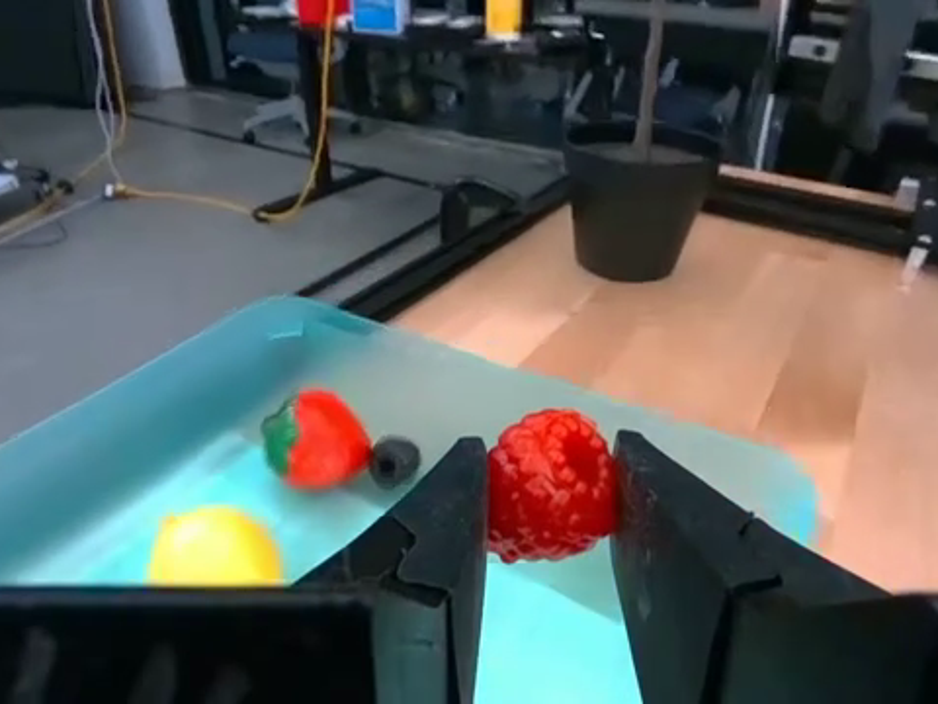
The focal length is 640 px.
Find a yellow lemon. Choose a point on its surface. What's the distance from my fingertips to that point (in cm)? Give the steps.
Where the fingertips would meet: at (551, 469), depth ≈ 11.0 cm
Yellow lemon: at (213, 544), depth ≈ 21.8 cm
Forward = object depth - fingertip depth = 21.8 - 11.0 = 10.8 cm
Right of the fingertips ≈ -10.6 cm
Down from the fingertips ≈ 4.5 cm
Distance = √(forward² + right² + down²) = √(10.8² + (-10.6)² + 4.5²) = 15.8 cm
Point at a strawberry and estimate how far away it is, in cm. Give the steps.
Location: (311, 435)
Edges: (284, 405), (348, 479)
Span in pixels = √((348 - 284)² + (479 - 405)²) = 98 px
Real span ≈ 4.3 cm
Depth = focal length × real span / span in pixels = 640 × 4.3 / 98 = 28.1 cm
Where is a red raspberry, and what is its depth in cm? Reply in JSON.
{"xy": [550, 485], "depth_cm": 9.6}
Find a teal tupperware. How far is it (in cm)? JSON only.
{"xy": [94, 450], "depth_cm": 24.8}
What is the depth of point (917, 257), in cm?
53.6
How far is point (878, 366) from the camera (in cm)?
41.2
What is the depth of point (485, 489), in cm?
9.2
